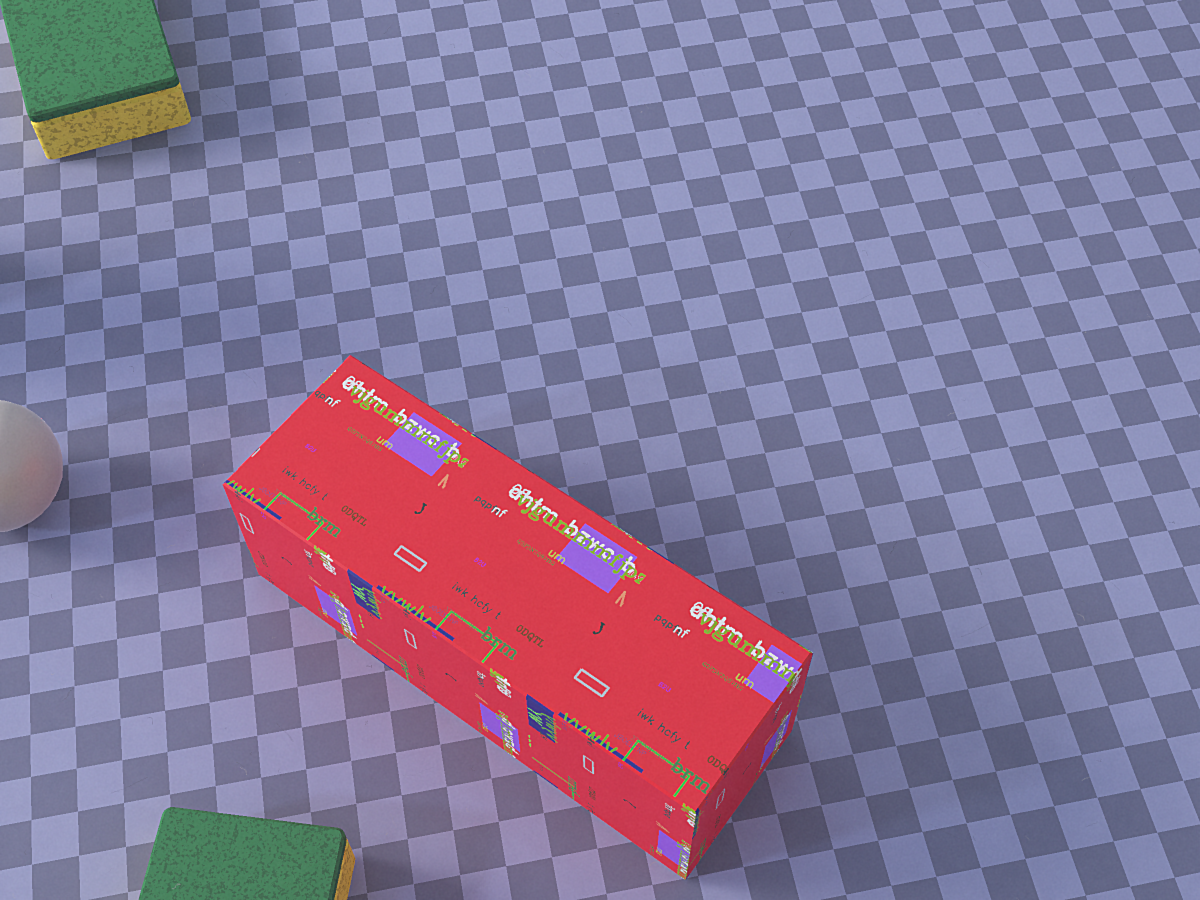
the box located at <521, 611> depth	506 millimeters
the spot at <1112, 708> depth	561 millimeters
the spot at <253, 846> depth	507 millimeters
